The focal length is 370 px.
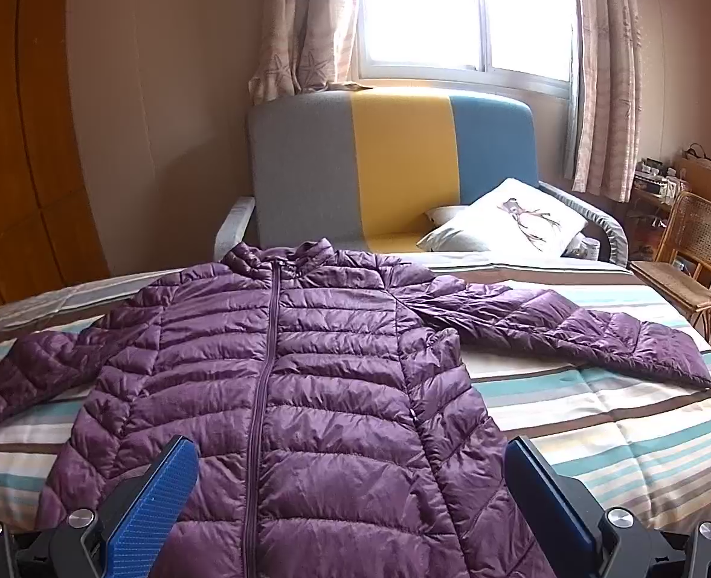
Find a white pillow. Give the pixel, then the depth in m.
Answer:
(514,222), 0.966 m

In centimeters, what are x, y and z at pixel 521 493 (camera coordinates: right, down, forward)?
(4.9, 5.7, 8.8)

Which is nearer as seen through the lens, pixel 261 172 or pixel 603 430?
pixel 603 430

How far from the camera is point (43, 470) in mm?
251

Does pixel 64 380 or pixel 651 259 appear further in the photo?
pixel 651 259

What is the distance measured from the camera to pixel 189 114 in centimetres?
138.8

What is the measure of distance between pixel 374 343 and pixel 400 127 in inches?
42.01

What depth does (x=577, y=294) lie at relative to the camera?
558mm

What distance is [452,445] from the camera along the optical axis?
279 millimetres

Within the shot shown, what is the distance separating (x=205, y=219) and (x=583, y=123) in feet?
5.900

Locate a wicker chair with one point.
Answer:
(702,252)

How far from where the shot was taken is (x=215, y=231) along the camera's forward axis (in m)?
1.644

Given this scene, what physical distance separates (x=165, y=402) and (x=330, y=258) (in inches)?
14.00

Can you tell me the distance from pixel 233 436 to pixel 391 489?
0.134m

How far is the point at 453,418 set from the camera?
0.992ft

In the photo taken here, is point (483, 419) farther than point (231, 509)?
Yes

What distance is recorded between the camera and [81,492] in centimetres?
22.2

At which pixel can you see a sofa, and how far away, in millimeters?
(387,173), 1284 millimeters

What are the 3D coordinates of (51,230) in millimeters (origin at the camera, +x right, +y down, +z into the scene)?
(-1292, -305, 1190)

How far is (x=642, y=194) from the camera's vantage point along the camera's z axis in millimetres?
1384
